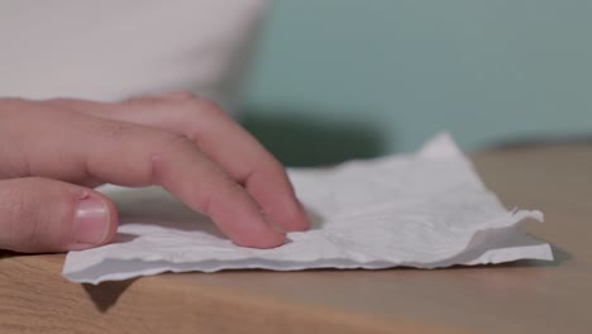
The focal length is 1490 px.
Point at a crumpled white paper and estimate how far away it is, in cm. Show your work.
Location: (340, 229)
Endpoints: (67, 256), (542, 214)
Size in the image = sqrt((542 - 67)^2 + (256 - 214)^2) = 477 px
True size ≈ 17.0 cm
Depth = focal length * true size / size in the image = 1490 * 17.0 / 477 = 53.1 cm
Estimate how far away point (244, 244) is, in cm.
50.0
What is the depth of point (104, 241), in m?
0.501
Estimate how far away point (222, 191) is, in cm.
51.2
